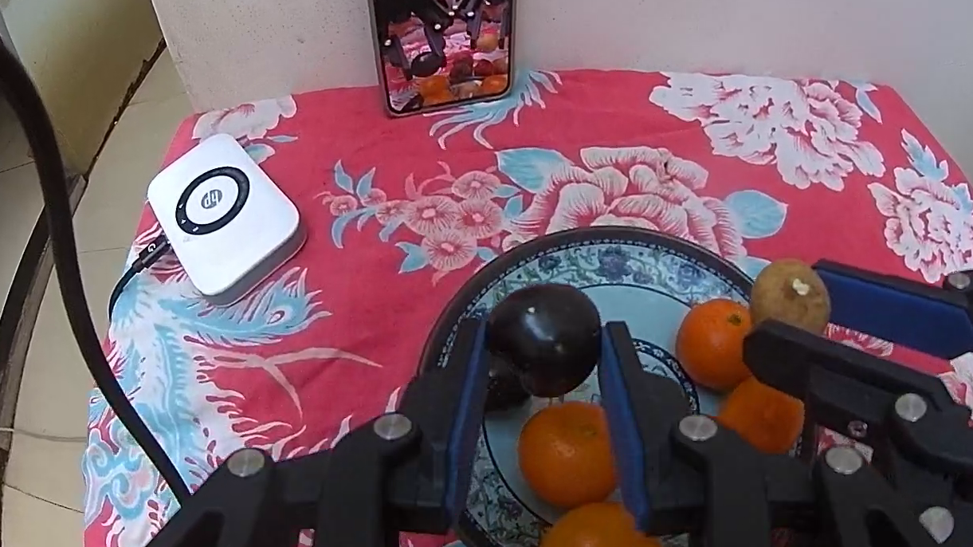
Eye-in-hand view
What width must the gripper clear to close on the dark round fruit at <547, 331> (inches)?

approx. 1.0 in

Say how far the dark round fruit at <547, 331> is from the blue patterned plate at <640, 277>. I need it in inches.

approx. 3.9 in

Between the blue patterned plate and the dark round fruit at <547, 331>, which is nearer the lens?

the dark round fruit

